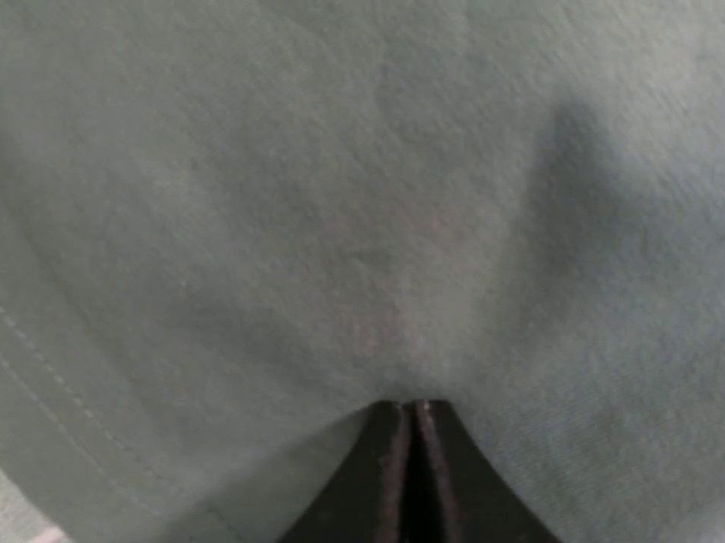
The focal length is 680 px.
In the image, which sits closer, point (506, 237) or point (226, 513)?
point (506, 237)

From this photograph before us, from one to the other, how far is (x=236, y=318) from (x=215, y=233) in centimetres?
1.5

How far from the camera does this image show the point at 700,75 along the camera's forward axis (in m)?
0.101

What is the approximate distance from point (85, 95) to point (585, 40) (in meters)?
0.077

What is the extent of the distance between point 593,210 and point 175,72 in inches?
2.70

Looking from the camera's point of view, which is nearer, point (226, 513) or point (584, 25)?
point (584, 25)

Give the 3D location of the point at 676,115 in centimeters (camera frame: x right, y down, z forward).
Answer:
(4.7, -2.4, 10.1)

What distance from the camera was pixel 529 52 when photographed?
102 mm

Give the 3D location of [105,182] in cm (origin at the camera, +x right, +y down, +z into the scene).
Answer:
(-4.1, -1.4, 11.2)

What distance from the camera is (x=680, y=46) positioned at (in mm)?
100

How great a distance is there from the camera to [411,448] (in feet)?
0.326

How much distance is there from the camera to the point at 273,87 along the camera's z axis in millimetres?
108

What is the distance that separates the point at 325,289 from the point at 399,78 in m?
0.035

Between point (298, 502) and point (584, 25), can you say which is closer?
point (584, 25)

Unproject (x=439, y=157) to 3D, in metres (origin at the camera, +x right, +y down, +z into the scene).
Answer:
(0.012, -0.018, 0.106)

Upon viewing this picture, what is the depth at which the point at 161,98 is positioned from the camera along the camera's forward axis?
0.110 metres

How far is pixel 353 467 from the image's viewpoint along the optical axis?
0.296 ft

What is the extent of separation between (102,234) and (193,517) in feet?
0.181

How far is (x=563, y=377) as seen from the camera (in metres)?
0.110

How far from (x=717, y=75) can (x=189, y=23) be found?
0.263 ft

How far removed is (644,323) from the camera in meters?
0.108
